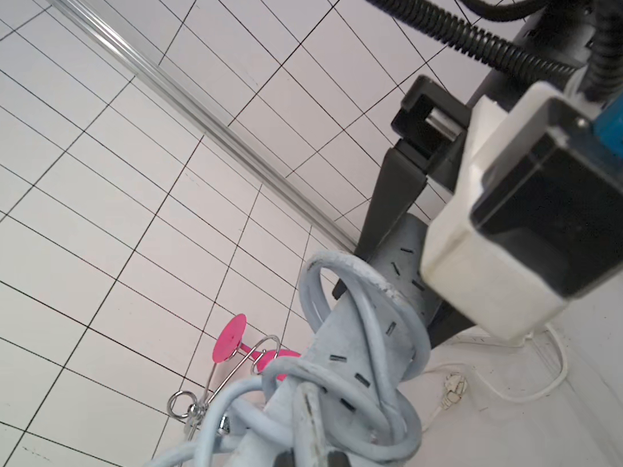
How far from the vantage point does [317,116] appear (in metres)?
0.76

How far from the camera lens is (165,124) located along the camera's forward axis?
74.6cm

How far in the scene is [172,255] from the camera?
0.66 metres

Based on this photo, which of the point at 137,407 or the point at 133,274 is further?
the point at 133,274

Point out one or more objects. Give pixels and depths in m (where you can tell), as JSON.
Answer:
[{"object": "cord", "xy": [310, 418]}, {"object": "strip", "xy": [358, 346], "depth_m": 0.181}]

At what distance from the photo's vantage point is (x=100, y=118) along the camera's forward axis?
658 millimetres

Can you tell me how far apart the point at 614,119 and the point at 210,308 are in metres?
0.65

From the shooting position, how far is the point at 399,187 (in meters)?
0.17

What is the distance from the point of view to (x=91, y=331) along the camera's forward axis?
1.735 ft

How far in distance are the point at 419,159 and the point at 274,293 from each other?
641 mm

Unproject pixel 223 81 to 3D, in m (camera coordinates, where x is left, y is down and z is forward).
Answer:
(0.165, -0.269, 0.742)

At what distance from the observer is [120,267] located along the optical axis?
1.934ft

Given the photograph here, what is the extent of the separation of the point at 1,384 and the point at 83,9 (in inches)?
22.77

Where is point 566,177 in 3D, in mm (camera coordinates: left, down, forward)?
(-51, -10, 78)

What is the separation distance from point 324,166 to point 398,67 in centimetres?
24.4

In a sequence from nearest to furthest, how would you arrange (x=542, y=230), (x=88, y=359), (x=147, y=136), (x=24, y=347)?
(x=542, y=230) → (x=24, y=347) → (x=88, y=359) → (x=147, y=136)

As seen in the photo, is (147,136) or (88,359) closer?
(88,359)

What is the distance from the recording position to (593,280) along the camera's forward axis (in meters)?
0.08
